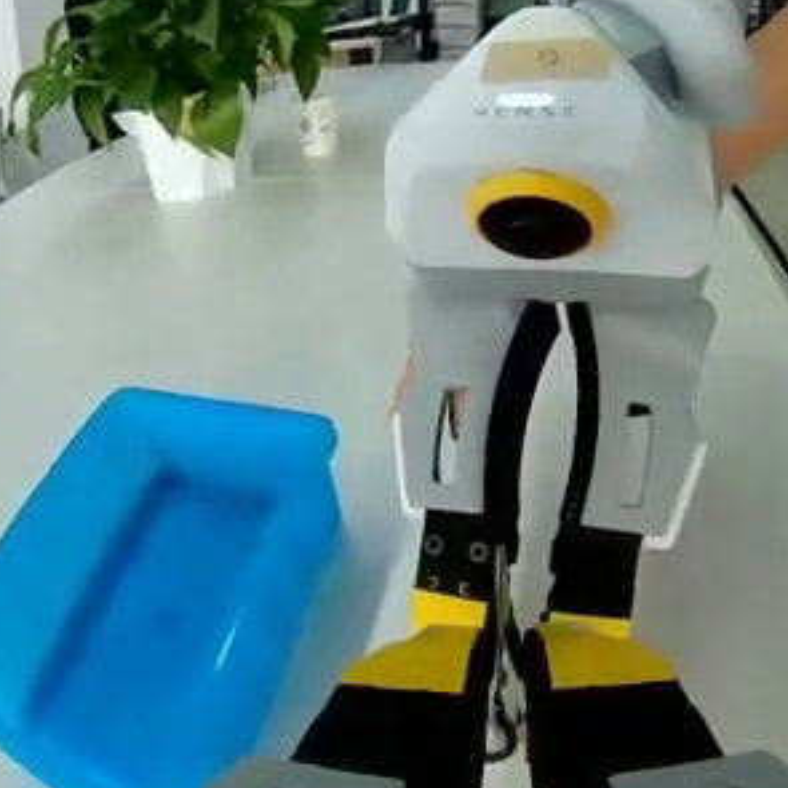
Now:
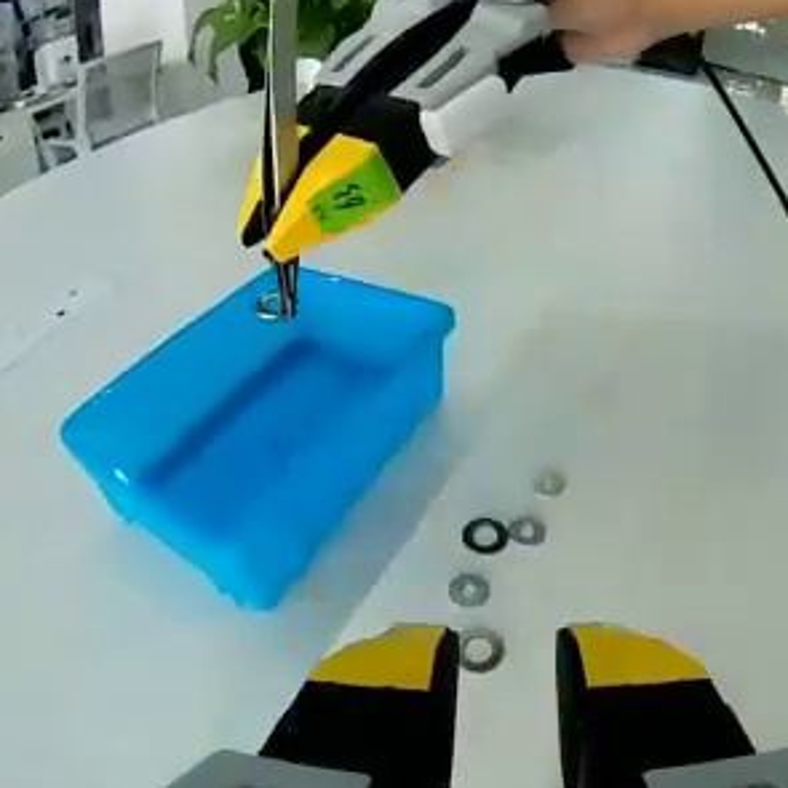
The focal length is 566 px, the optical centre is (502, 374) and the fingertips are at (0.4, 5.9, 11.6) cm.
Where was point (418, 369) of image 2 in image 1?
[303, 497]
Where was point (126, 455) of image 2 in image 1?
[4, 680]
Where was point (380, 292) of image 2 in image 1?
[242, 409]
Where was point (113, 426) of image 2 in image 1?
out of view
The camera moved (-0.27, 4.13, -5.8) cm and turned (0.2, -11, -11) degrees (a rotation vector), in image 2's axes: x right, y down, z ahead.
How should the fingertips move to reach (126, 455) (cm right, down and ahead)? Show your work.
In image 1: (4, 680)
Lens distortion: too large to triangulate
Depth by eye: about 22.7 cm
Right of the camera: about -18.1 cm
Down from the camera: about 3.9 cm
From the fingertips = (right, down, depth) - fingertips = (-18.1, 3.9, 22.7) - (0.4, 5.9, 11.6) = (-18.5, -2.0, 11.1) cm
Would closing now pinch that exact spot? no
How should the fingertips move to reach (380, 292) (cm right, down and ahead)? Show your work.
In image 1: (242, 409)
Lens distortion: significant, but it mostly cancels in the depth
With the camera's turn undone = (242, 409) rotated by (-0.2, 11, 11) degrees = (362, 372)
Shift in y = 372 - 292 = 80 px
Pixels from centre = 372 - 374 = -2 px
Depth = (focal length * move down - pixels from centre * move ahead) / shift = (566 * 4.13 - (-2) * (-5.8)) / 80 = (2337.58 - 11.6) / 80 = 2325.98 / 80 = 29.1 cm
Right of the camera: about -6.4 cm
Down from the camera: about -4.3 cm
From the fingertips = (right, down, depth) - fingertips = (-6.4, -4.3, 29.1) - (0.4, 5.9, 11.6) = (-6.8, -10.2, 17.5) cm
Would closing now pinch that exact spot? no
